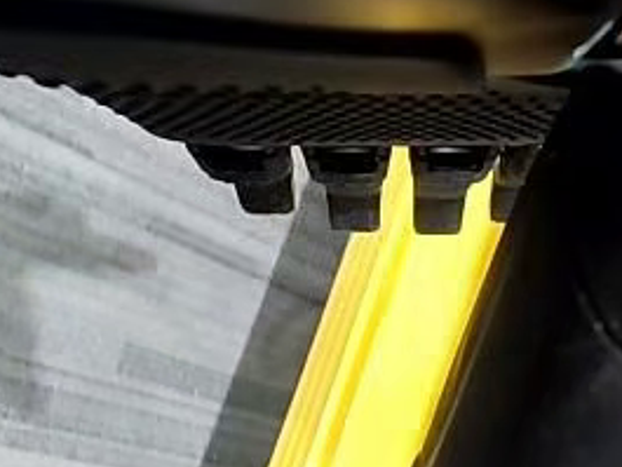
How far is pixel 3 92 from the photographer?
56.3 cm

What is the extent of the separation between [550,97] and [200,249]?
571mm

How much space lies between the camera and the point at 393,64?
60 millimetres

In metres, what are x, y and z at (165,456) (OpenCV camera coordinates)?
(-0.121, 0.190, 0.620)

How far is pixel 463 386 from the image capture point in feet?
0.234

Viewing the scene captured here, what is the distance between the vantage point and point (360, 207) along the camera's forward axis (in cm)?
18.1

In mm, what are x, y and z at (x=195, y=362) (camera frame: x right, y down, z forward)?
(-97, 112, 632)

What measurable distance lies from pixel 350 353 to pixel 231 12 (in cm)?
46.4

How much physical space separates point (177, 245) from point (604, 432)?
58.0cm

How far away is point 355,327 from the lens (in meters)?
0.510

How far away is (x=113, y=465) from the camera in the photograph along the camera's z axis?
599 millimetres

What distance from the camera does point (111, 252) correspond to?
1.952ft

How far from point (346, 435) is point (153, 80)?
45.8cm

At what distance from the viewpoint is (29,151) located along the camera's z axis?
0.568 m

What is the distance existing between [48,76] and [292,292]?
61.7 cm

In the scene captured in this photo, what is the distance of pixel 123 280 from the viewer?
601mm

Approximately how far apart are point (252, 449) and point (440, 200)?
21.56 inches

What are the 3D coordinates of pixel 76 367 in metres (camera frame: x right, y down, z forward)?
(-0.179, 0.105, 0.584)
